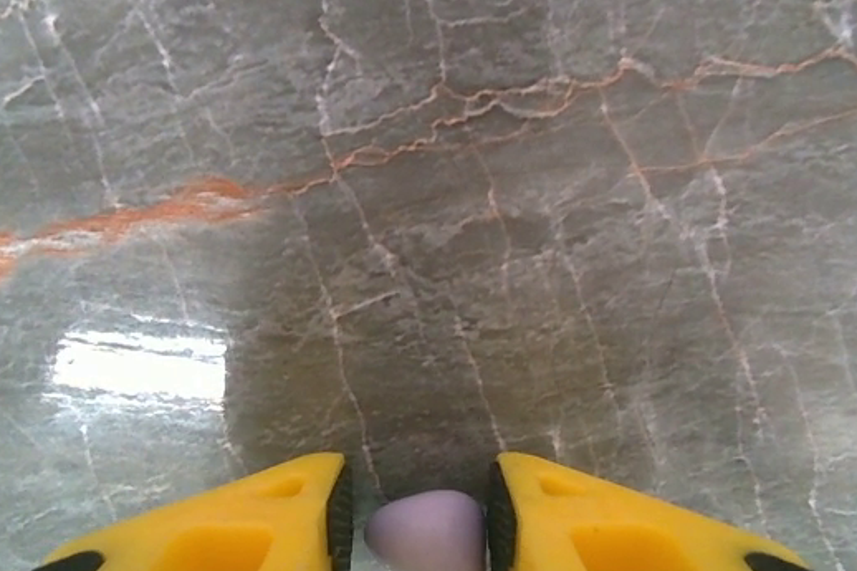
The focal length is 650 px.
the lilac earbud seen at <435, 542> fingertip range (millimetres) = 8
